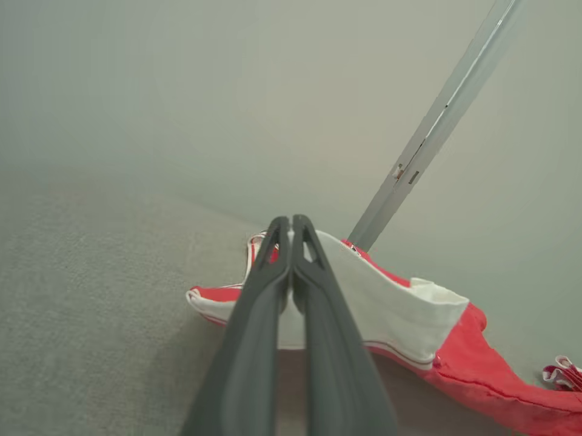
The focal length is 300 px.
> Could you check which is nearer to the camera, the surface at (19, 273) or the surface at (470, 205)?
the surface at (19, 273)
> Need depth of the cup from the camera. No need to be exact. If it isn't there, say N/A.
N/A
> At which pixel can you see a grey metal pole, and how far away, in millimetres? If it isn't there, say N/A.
(438, 122), 669 millimeters
